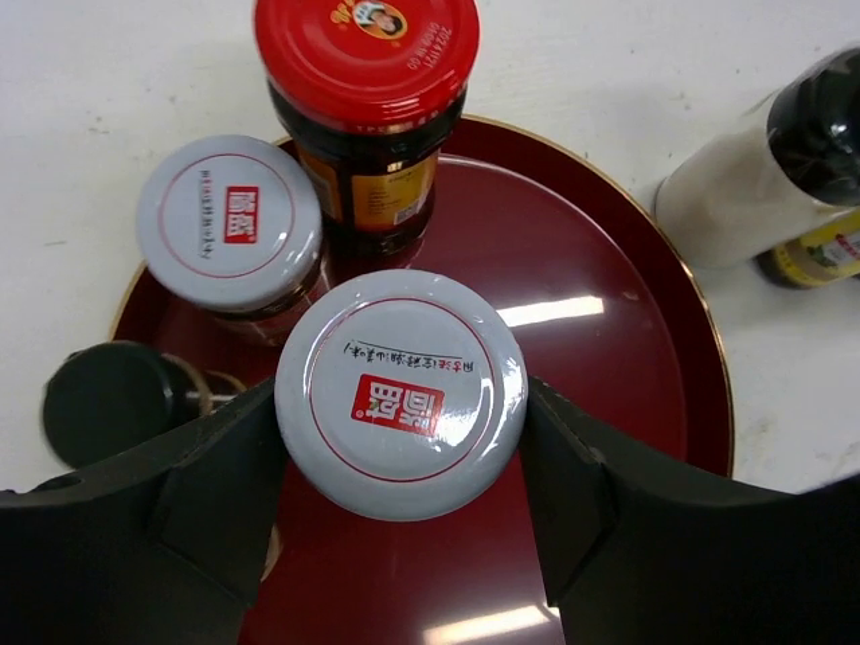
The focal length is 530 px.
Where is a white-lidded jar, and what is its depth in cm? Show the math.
Location: (401, 393)
Opposite edges: (276, 395), (526, 395)
Apparent span = 526 - 276 = 250 px
Real span ≈ 5.8 cm
Distance from the camera = focal length × real span / apparent span = 530 × 5.8 / 250 = 12.3 cm
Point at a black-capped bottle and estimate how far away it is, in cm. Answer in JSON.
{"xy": [114, 401], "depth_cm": 15.2}
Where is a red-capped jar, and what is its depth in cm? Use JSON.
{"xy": [366, 81], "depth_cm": 14.6}
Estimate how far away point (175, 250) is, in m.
0.17
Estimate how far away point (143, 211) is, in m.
0.17
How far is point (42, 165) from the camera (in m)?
0.27
